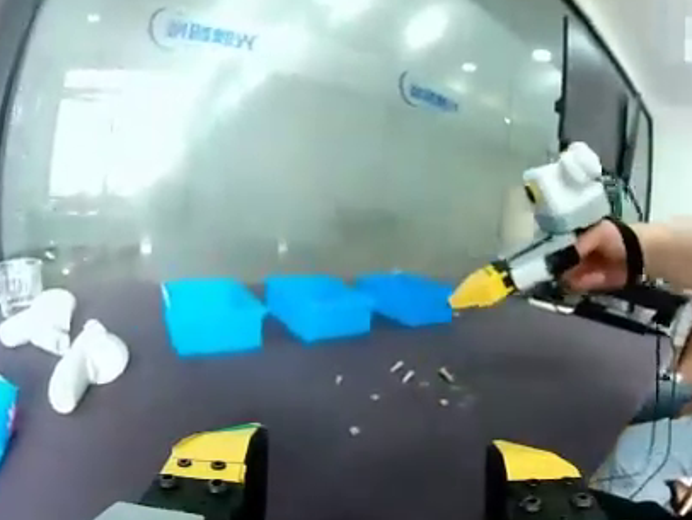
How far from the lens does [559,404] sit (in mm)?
323

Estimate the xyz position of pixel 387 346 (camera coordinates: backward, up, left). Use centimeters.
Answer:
(-47.4, -11.6, -5.5)

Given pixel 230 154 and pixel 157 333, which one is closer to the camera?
pixel 157 333

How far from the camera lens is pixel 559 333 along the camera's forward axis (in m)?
0.576

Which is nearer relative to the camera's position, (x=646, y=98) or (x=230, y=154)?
(x=230, y=154)

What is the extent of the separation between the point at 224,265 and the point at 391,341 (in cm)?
41.8

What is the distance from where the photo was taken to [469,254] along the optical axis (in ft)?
3.829

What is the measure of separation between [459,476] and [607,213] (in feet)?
0.910

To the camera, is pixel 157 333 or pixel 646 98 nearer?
pixel 157 333

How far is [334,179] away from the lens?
84.7 cm

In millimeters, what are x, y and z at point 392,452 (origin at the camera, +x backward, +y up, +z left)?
(-250, -149, -34)

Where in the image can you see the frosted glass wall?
(302,142)

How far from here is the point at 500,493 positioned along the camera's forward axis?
0.072m

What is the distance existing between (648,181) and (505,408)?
11.995 feet

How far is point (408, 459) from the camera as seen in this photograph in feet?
0.794

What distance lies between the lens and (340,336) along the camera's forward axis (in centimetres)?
49.5

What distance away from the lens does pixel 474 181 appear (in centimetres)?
111.5

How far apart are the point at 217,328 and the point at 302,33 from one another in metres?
0.684
